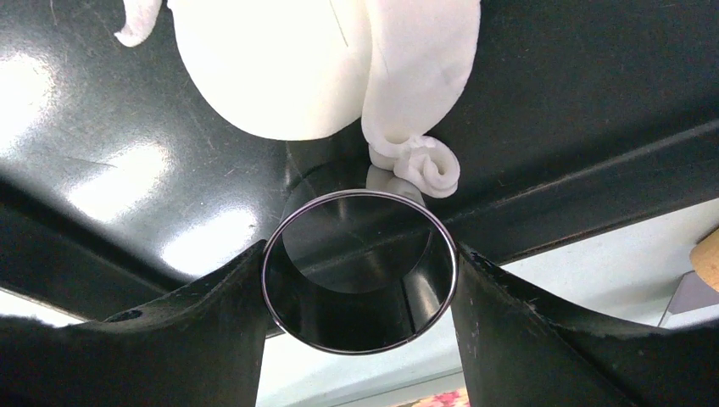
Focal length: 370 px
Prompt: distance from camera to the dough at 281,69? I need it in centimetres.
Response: 11.1

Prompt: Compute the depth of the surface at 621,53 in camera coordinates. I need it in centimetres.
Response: 12.3

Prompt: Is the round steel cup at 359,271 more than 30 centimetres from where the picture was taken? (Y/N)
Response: N.

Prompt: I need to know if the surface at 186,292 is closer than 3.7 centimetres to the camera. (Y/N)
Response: N.

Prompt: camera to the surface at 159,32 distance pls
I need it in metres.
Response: 0.105

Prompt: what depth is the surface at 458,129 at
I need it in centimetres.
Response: 14.0

